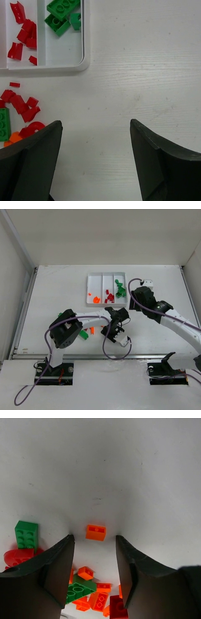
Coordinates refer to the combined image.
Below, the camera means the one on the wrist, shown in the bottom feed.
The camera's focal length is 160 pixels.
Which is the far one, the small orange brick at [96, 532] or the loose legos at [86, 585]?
the loose legos
